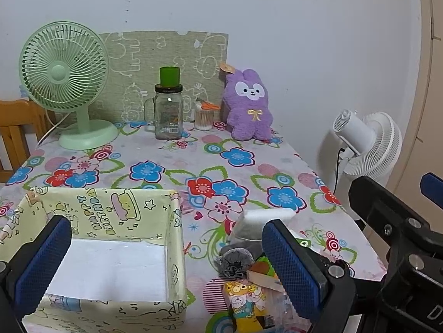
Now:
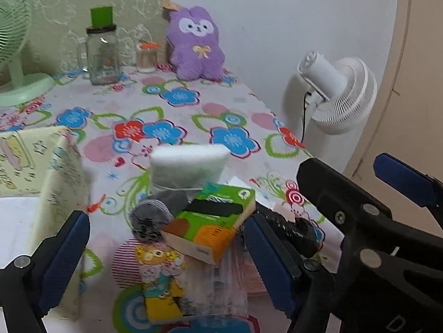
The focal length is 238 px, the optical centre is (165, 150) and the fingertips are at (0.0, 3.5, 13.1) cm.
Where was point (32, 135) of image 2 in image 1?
[143, 194]
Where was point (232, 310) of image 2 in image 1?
[298, 321]
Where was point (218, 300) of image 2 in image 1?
[289, 315]
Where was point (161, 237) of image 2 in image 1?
[246, 275]
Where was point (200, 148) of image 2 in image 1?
[275, 211]
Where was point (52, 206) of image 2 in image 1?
[184, 255]
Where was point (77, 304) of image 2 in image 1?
[178, 328]
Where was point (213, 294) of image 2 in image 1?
[285, 311]
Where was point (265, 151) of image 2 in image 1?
[310, 207]
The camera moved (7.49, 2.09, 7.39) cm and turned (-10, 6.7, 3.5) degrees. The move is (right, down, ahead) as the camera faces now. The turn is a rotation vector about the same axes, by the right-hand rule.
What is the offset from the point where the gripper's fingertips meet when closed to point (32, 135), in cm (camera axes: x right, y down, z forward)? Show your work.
Match in image 1: (143, 194)
Lens distortion: too large to triangulate
Estimated depth ~ 20.9 cm
Right of the camera ~ -13.1 cm
Down from the camera ~ -1.5 cm
Offset = (right, down, depth) - fingertips = (-13.1, -1.5, 20.9) - (0.0, 3.5, 13.1) = (-13.1, -5.0, 7.8) cm
Would closing now pinch that exact spot? no
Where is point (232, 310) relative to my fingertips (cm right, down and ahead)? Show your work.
Match in image 1: (298, 321)
Lens distortion: too large to triangulate
Estimated depth ~ 13.2 cm
Right of the camera ~ 4.7 cm
Down from the camera ~ 11.0 cm
Offset = (right, down, depth) - fingertips = (4.7, 11.0, 13.2) - (0.0, 3.5, 13.1) = (4.7, 7.5, 0.1) cm
Would closing now pinch that exact spot? no
